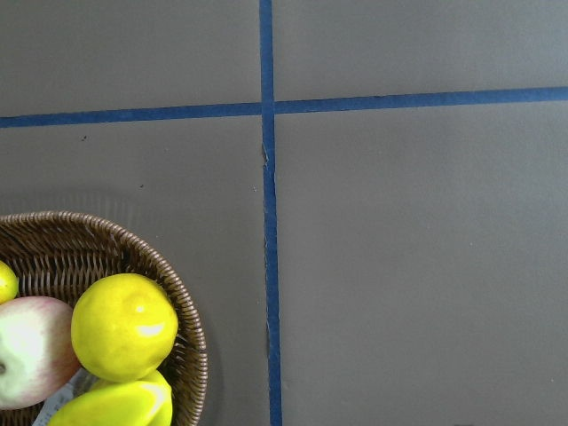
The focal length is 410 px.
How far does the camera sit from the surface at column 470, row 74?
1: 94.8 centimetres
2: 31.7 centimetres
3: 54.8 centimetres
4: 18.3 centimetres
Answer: 2
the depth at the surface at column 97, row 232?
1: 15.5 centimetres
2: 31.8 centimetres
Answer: 2
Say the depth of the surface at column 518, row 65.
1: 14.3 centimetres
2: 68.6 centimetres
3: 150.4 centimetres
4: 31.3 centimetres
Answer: 4
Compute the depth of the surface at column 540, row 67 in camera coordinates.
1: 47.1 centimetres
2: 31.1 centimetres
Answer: 2
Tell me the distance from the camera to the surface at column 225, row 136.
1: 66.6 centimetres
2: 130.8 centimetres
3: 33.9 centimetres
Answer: 3
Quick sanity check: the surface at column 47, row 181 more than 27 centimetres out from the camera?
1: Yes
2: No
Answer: 1
